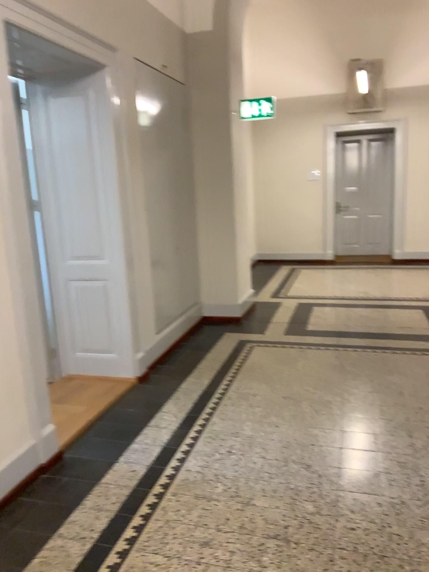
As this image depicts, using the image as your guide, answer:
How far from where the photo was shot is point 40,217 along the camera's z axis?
3701 mm

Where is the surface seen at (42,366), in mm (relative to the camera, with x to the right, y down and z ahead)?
(-1005, 477, 2777)

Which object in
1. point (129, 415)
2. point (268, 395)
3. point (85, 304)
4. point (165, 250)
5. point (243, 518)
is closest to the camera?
point (243, 518)

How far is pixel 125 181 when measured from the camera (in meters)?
3.57

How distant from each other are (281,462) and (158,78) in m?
3.39

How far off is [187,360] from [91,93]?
2.26 meters

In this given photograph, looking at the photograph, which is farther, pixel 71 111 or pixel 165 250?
pixel 165 250

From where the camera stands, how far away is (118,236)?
3.57 m

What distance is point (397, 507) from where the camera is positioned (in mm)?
2203

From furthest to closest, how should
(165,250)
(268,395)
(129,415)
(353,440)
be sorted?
(165,250)
(268,395)
(129,415)
(353,440)

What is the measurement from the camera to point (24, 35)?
8.41 feet

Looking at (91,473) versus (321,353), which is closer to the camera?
(91,473)

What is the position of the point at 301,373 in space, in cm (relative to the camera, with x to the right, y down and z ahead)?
(68, 70, 379)

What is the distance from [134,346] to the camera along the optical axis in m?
3.74

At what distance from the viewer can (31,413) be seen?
2584 millimetres

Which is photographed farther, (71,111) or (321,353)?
(321,353)

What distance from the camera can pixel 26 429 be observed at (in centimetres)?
255

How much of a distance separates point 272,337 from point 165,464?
7.36 ft

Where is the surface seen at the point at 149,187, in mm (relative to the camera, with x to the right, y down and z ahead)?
(-563, -829, 4098)

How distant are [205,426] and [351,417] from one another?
0.93 metres

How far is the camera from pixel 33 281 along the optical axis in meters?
2.60

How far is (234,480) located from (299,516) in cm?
40

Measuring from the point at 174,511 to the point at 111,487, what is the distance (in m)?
0.40
